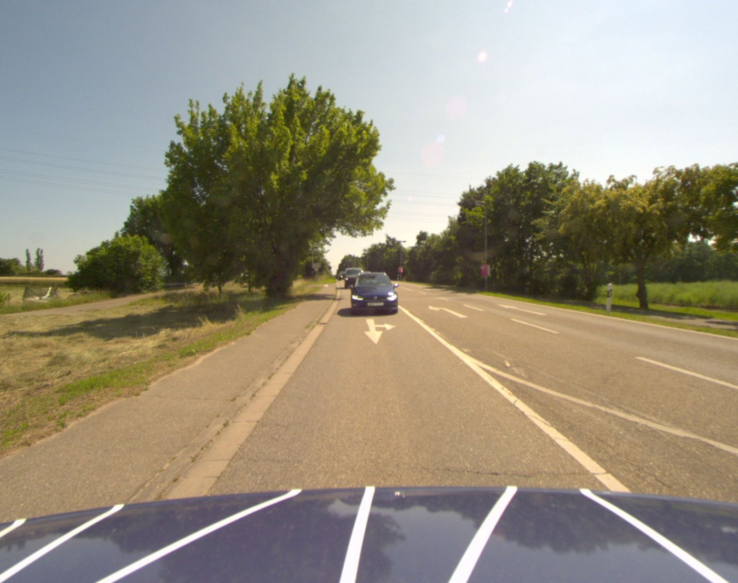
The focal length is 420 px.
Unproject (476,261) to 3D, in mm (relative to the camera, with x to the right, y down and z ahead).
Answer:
(11170, -3206, 43428)

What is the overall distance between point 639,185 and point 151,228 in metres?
49.0

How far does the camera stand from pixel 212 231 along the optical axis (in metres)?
24.9

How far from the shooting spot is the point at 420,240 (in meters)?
79.5

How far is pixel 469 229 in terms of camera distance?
39569 millimetres

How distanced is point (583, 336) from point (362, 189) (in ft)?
70.7

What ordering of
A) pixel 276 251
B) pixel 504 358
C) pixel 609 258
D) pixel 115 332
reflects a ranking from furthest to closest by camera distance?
pixel 276 251, pixel 609 258, pixel 115 332, pixel 504 358

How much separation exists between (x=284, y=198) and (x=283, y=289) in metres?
6.31

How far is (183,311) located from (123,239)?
17.4m

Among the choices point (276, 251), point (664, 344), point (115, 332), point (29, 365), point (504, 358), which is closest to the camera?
point (504, 358)

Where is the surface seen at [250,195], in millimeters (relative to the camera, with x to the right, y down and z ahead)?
(-6150, -4988, 21657)

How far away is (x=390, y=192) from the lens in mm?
28272

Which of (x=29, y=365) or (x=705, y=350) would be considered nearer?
(x=705, y=350)

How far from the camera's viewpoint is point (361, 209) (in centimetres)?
2610

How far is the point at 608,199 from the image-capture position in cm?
2054

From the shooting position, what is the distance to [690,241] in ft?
72.8

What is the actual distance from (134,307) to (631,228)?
111 feet

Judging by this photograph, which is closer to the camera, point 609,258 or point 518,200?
point 609,258

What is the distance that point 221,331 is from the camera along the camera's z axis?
1408 cm

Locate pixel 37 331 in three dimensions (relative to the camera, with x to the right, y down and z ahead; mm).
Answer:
(-17423, 2093, 22152)

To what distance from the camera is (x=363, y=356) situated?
8.57 metres

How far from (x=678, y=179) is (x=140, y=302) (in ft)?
122

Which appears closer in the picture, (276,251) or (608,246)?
(608,246)
